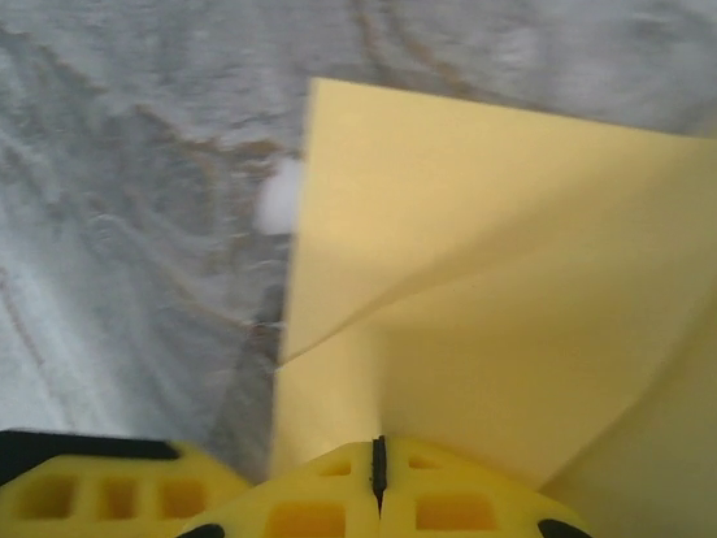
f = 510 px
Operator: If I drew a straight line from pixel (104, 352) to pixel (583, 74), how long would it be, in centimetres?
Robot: about 17.5 centimetres
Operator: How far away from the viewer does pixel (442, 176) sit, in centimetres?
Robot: about 8.1 centimetres
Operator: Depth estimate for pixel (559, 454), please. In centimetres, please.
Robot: about 7.5 centimetres
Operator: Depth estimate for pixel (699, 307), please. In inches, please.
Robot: about 2.4 inches
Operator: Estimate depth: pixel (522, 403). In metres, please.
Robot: about 0.077 metres
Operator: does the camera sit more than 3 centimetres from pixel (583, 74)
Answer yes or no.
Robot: yes
